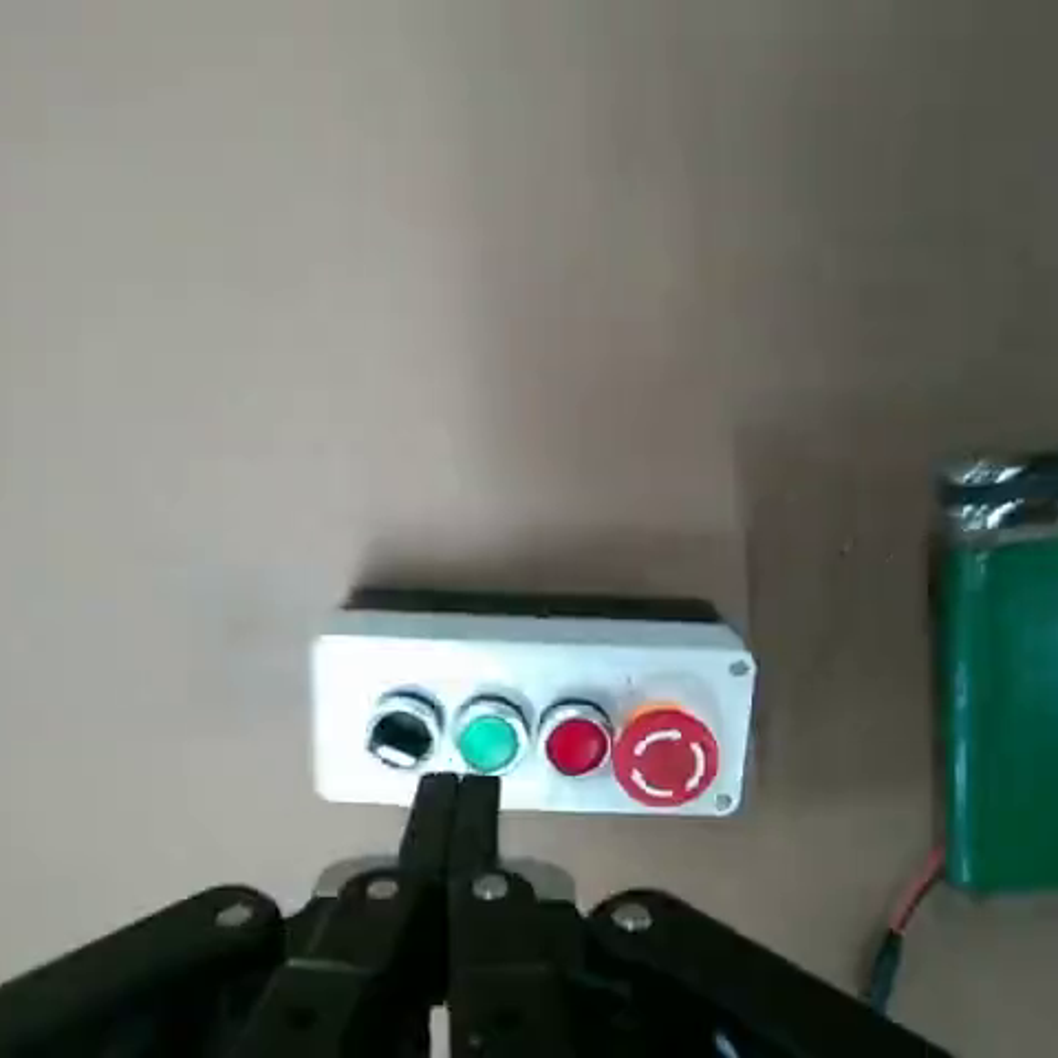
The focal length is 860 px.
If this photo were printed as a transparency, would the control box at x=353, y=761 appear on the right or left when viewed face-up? Left.
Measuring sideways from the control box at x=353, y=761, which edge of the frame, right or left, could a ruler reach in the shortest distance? Left.
